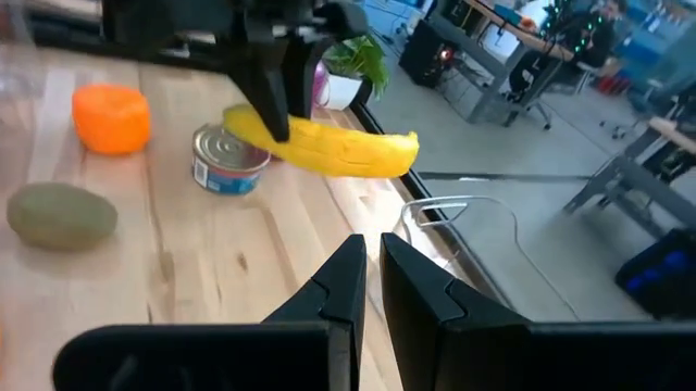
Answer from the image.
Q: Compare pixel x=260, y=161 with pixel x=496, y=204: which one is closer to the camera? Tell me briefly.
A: Of the two, pixel x=260, y=161 and pixel x=496, y=204, the one nearest the camera is pixel x=260, y=161.
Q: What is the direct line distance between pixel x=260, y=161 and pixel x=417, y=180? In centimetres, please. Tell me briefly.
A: The actual distance between pixel x=260, y=161 and pixel x=417, y=180 is close to 25.5 cm.
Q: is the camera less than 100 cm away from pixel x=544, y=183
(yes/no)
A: No
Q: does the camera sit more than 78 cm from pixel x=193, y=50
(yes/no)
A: No
